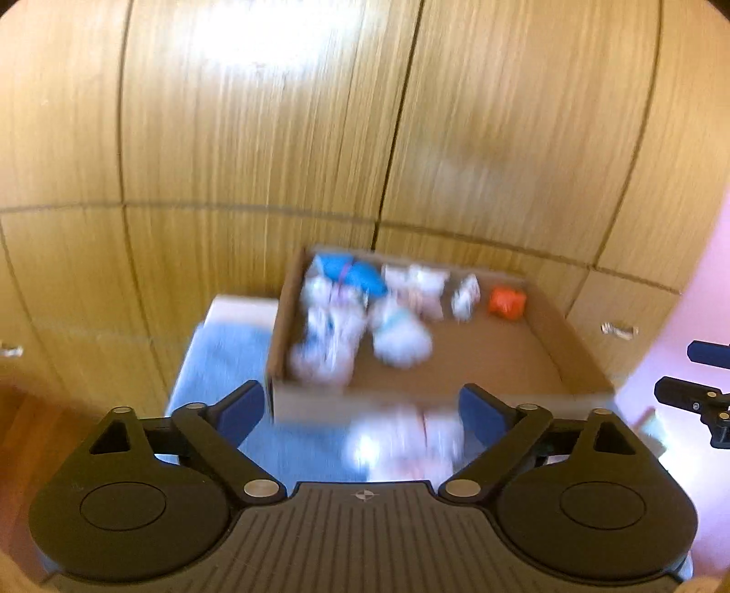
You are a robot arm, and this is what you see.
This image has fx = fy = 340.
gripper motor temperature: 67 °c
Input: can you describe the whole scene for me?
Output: a shallow brown box sits on a blue surface, holding several crumpled white bundles plus a bright blue one and a small orange-red one. more whitish stuff lies in front of the box, and there are shiny wood panels behind it. the black gripper is in the foreground, with a pinkish-purple area off to the right.
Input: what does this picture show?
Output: a robot gripper facing an open brown box with some small crumpled items in it, in front of wooden panels.
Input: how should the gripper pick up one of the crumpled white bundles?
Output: gently, with a light squeeze
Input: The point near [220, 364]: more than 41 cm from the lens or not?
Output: No.
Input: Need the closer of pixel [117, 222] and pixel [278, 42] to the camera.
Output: Pixel [278, 42].
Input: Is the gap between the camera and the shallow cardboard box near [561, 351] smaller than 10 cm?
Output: No.
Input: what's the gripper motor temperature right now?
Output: 67 °c
